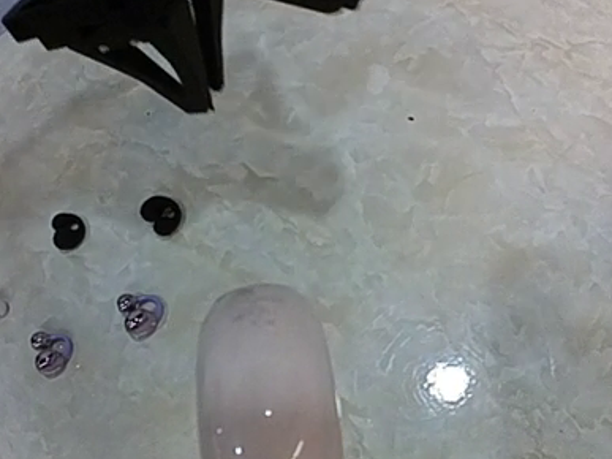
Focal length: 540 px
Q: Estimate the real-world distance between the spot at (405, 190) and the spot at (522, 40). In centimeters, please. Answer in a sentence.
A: The segment joining the spot at (405, 190) and the spot at (522, 40) has a length of 15.2 centimeters.
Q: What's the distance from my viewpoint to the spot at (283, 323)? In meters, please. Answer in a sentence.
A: The distance between the lens and the spot at (283, 323) is 0.082 meters.
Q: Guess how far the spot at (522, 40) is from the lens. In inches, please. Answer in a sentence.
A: In camera coordinates, the spot at (522, 40) has a depth of 13.9 inches.
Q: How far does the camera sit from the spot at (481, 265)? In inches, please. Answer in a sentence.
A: The distance from the camera to the spot at (481, 265) is 11.6 inches.
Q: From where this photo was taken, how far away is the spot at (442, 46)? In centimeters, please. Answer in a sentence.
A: From where the picture was taken, the spot at (442, 46) is about 36.0 centimeters away.
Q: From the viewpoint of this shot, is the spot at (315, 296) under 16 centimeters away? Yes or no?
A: No.
